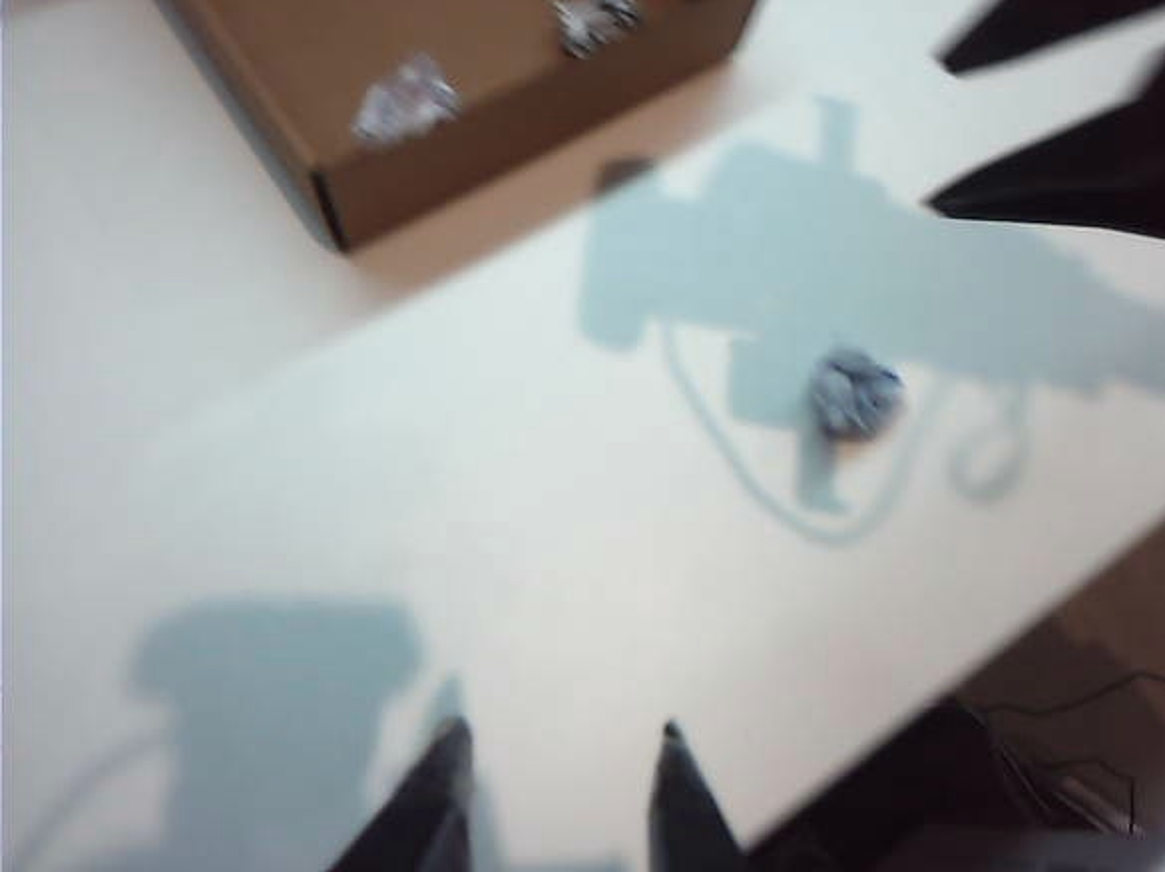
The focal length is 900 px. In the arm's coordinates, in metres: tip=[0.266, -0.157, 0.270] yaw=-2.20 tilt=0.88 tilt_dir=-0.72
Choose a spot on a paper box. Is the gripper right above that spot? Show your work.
Paper box: at (307, 6)
Where the gripper would land: (542, 749)
Error right in the image ≈ -0.122 m
Error up in the image ≈ 0.298 m
Image right, in the arm's axes = (cos(yaw), sin(yaw)) = (cos(-2.20), sin(-2.20)) = (-0.589, -0.808)
Image up, in the arm's axes = (-sin(yaw), cos(yaw)) = (0.808, -0.589)
Move = error right × image right + error up × image up = -0.122 × (-0.589, -0.808) + 0.298 × (0.808, -0.589) = (0.313, -0.077) m
Goal = tip + move = (0.266, -0.157) + (0.313, -0.077) = (0.579, -0.234) m
Distance to move = √(0.313² + (-0.077)²) = 0.322 m
Lined up (within 0.02 m)? 0.322 ≥ 0.02, so no
